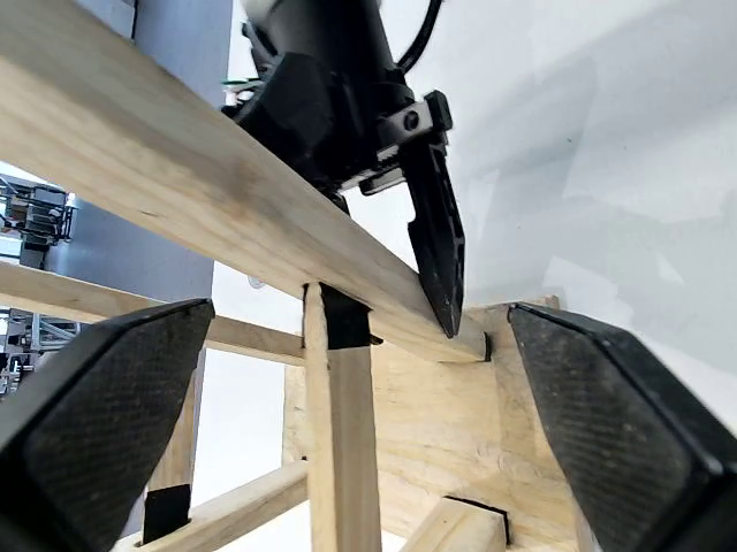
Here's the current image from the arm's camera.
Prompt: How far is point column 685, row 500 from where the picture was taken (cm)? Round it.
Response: 10 centimeters

